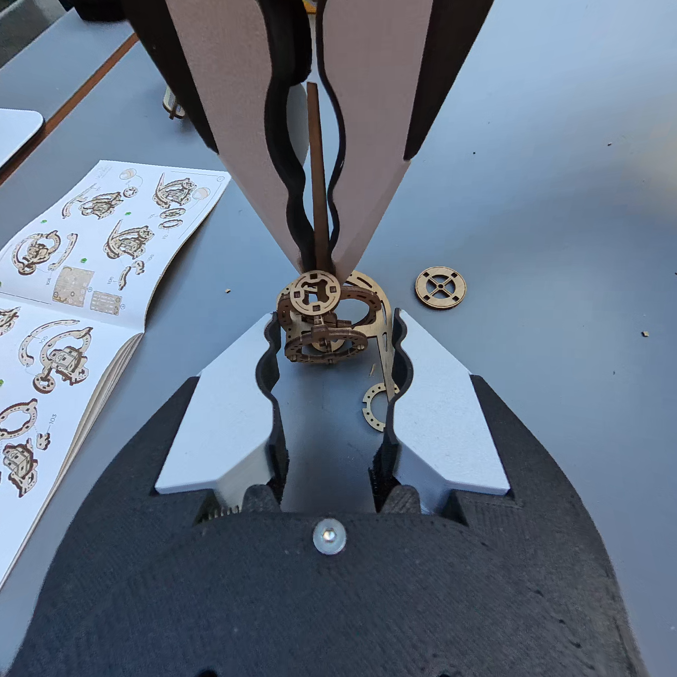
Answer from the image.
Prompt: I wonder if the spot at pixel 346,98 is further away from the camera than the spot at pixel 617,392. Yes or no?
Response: no

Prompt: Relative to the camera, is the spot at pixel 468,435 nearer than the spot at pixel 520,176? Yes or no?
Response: yes

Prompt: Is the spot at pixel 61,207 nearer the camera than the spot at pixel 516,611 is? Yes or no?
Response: no

